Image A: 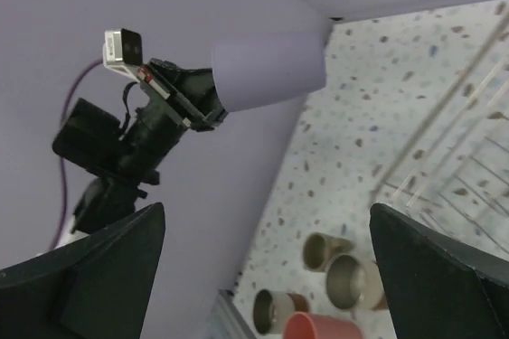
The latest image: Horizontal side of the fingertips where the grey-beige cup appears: right
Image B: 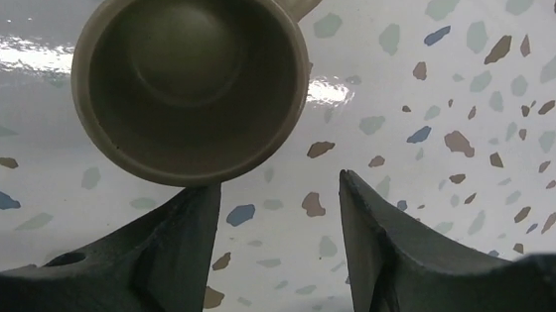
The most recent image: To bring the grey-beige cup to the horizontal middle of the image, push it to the right.
